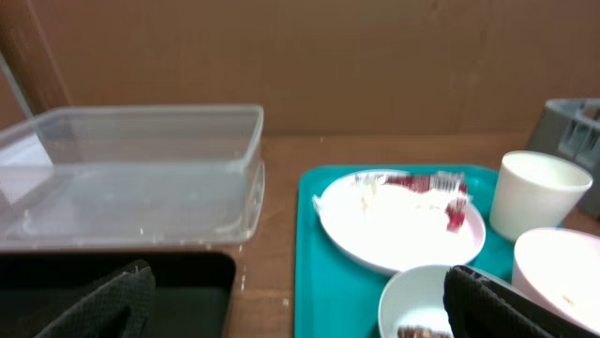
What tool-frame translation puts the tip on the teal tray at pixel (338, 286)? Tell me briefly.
37 millimetres to the right, 159 millimetres down and 145 millimetres forward in the hand's frame.

